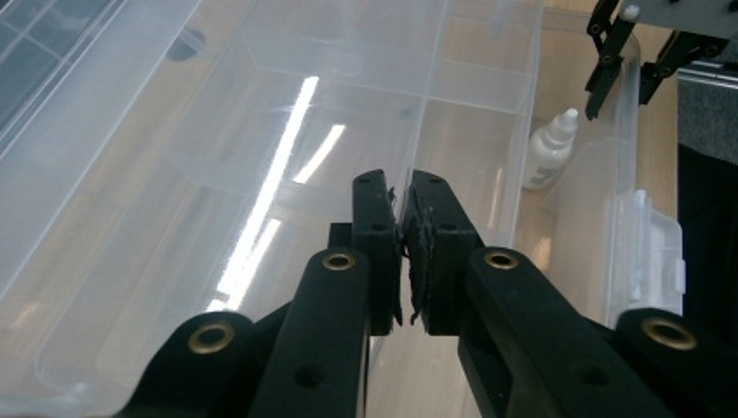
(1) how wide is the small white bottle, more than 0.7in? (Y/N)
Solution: Y
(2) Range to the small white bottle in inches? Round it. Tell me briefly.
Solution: 10in or so.
